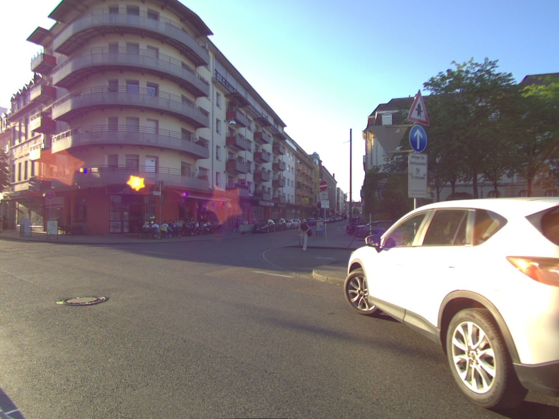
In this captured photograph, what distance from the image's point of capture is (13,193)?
3548 cm

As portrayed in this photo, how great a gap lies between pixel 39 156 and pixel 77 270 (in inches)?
1061

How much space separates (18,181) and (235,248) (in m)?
34.7

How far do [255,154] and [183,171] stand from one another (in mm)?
18251

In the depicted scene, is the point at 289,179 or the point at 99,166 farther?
the point at 289,179

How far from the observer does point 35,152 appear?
3544 centimetres

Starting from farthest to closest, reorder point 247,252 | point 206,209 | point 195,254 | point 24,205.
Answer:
point 24,205 → point 206,209 → point 247,252 → point 195,254

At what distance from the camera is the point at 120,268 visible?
10117 mm

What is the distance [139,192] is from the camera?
1001 inches

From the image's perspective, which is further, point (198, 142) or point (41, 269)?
point (198, 142)

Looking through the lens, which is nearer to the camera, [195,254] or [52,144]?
[195,254]

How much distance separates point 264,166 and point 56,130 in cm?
2956

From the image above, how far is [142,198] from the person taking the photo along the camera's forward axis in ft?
88.2

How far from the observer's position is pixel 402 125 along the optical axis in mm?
7997

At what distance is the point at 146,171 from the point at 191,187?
3696 millimetres

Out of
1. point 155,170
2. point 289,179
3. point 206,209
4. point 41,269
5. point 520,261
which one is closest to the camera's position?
point 520,261

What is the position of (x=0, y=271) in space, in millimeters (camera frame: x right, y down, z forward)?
(-7482, 1604, 8920)

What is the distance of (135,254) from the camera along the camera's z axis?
14098 mm

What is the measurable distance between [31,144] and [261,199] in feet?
90.3

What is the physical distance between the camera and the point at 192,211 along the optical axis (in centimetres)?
3210

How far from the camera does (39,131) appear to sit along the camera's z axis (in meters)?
31.7

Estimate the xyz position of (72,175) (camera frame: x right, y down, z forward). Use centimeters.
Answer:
(-1793, -288, 2912)

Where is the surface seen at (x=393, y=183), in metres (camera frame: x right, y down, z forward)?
(8.79, -1.99, 27.62)
